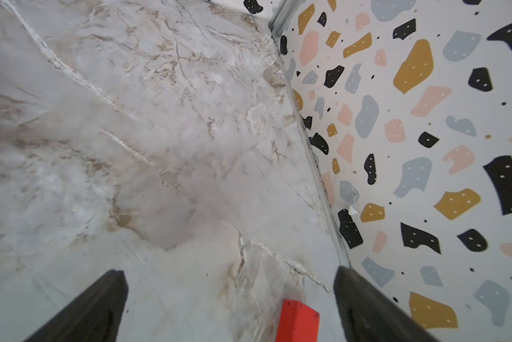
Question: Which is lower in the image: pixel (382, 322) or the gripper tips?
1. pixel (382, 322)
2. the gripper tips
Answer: 1

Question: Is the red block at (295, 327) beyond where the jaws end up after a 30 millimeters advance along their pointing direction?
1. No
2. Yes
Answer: 2

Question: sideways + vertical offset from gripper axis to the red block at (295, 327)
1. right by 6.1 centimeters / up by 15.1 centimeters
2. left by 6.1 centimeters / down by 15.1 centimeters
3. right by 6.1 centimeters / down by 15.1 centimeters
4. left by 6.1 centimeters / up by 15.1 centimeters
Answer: 3

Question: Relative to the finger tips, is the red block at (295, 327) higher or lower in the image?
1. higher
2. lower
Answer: 2

